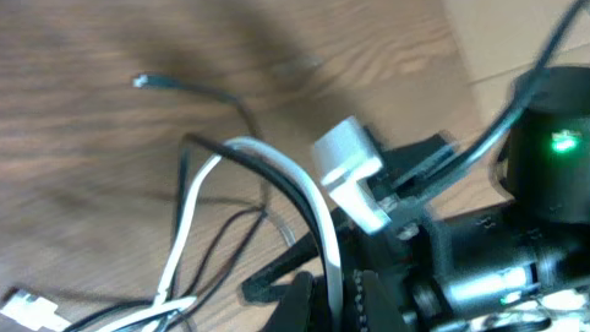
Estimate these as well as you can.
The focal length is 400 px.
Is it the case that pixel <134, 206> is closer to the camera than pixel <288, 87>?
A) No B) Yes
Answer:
B) Yes
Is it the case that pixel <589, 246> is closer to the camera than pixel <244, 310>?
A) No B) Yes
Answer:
B) Yes
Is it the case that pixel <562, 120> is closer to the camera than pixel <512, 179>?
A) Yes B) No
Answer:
A) Yes
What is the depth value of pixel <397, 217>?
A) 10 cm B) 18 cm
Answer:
B) 18 cm
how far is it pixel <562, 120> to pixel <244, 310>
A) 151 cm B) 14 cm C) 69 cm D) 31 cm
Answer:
D) 31 cm
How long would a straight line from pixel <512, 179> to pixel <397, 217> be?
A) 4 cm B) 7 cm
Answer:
B) 7 cm
